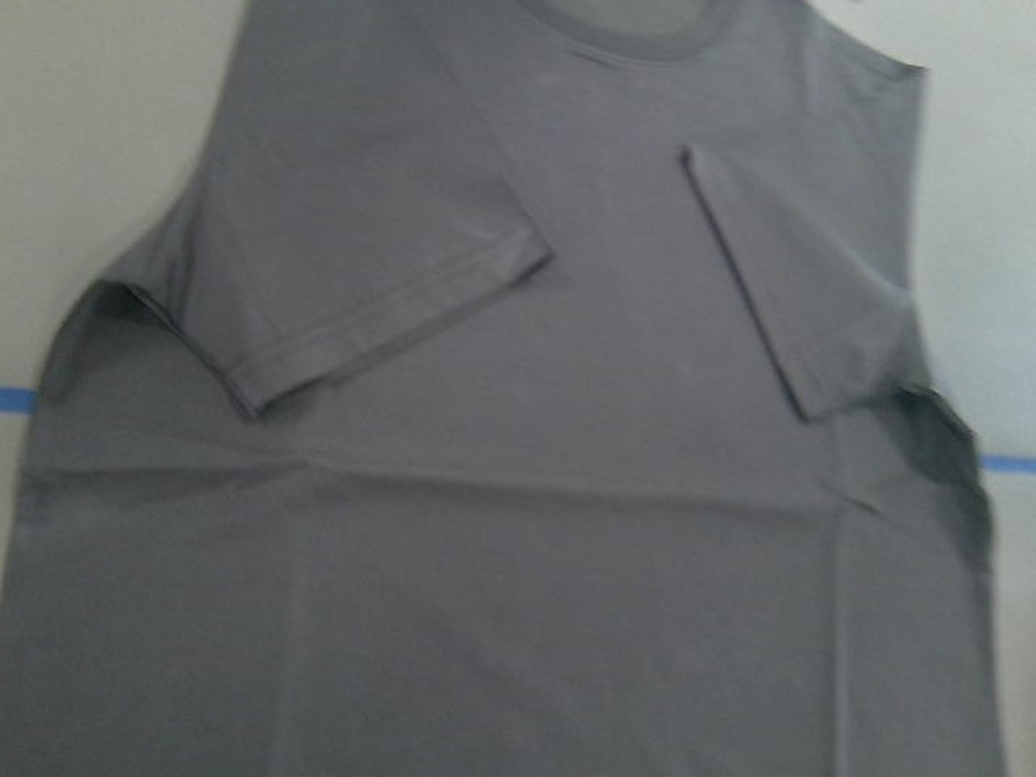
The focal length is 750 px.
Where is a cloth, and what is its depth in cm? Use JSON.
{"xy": [502, 433], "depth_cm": 36.0}
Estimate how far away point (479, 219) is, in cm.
38.1
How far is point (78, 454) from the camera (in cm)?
29.8
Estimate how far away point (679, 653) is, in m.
0.36
